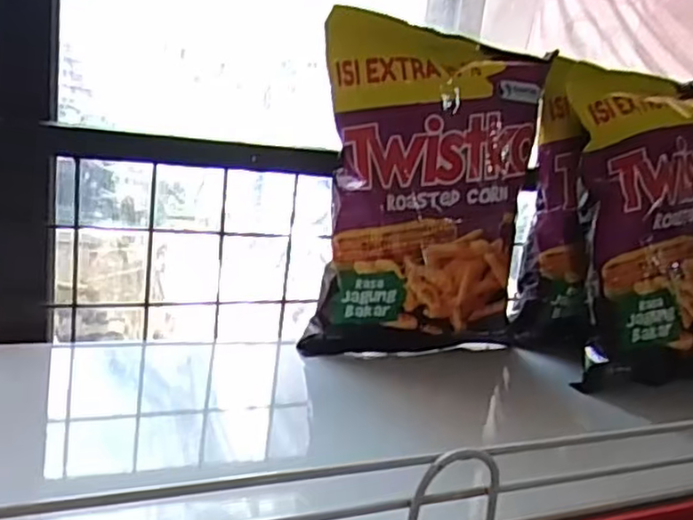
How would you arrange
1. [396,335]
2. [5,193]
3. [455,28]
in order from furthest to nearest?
[455,28], [396,335], [5,193]

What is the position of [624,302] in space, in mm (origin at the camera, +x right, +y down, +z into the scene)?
(189, 29, 459)

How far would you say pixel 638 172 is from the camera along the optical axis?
0.464 m

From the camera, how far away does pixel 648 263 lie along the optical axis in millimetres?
462

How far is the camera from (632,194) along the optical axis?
0.463m

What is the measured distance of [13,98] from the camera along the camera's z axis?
0.433 metres

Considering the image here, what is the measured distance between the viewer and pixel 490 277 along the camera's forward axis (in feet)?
1.601

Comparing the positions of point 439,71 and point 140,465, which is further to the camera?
point 140,465

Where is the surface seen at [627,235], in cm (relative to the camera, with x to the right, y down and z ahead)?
(19.3, -1.7, 46.4)

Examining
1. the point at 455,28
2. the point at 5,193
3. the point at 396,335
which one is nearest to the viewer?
the point at 5,193

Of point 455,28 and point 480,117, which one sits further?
point 455,28

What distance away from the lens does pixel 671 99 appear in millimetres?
501

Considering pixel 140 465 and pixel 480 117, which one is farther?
pixel 140 465

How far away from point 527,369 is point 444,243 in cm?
12.9

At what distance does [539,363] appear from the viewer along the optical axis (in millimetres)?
512

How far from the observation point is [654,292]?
46.0 cm

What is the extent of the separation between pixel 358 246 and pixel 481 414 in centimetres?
17.8

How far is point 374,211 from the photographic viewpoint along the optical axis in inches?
18.12

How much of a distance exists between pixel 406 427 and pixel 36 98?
1.118 feet

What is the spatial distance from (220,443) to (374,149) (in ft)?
0.847

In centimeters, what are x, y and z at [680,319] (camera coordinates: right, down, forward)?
(23.0, 4.1, 46.6)

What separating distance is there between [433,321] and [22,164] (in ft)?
0.961

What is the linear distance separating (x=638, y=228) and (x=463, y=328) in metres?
0.140
